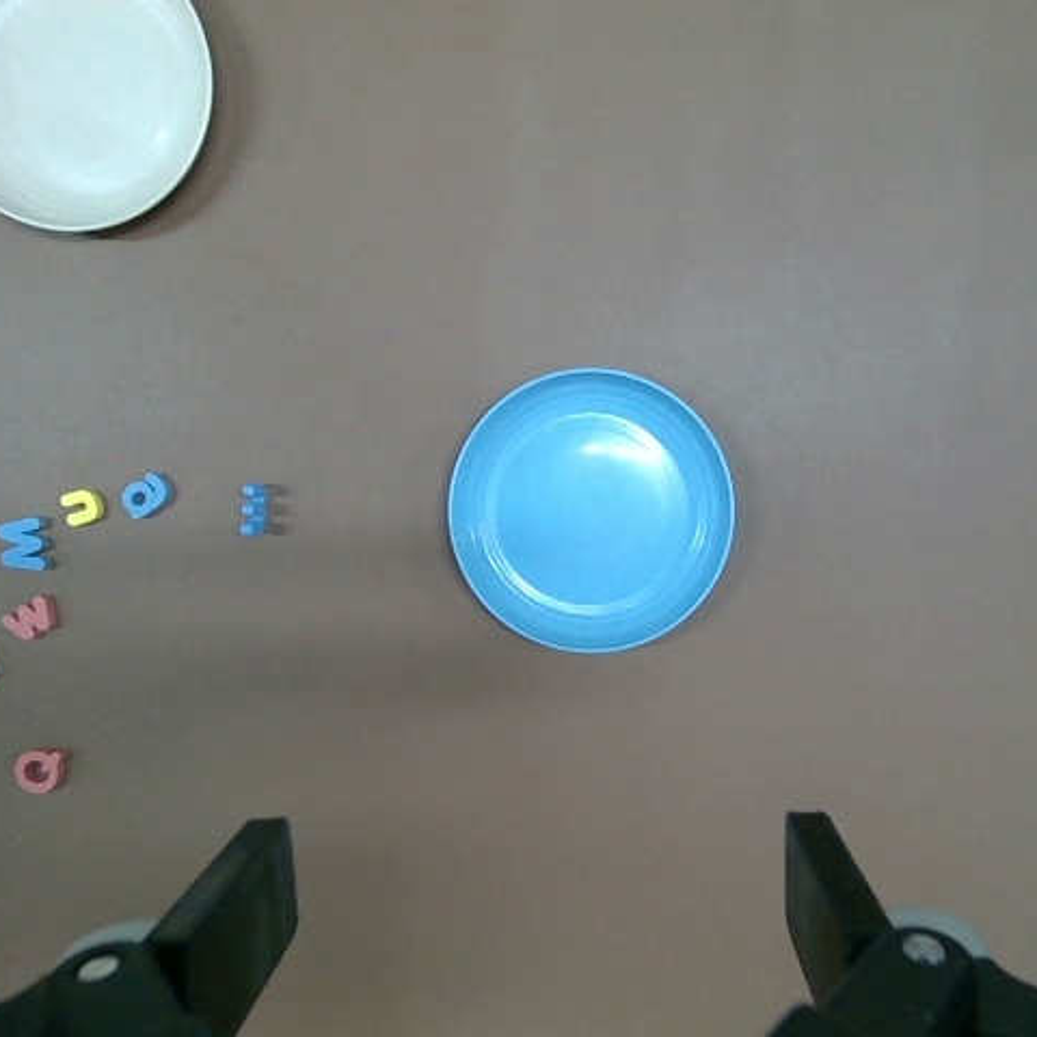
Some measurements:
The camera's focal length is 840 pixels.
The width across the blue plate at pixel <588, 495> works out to 19.6 centimeters.
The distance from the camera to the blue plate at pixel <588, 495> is 59.6 centimeters.
